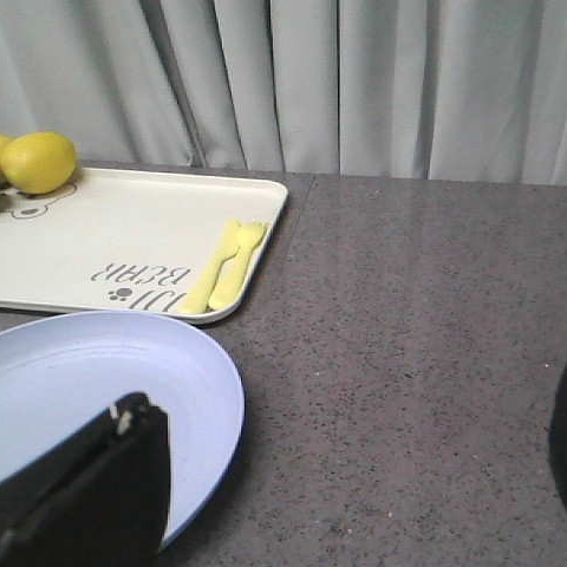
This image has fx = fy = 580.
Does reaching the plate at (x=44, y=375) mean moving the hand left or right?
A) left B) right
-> A
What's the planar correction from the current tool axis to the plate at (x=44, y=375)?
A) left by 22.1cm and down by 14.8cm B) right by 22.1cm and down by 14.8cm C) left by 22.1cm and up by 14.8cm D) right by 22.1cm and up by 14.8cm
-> A
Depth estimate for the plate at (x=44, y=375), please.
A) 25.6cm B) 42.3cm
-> B
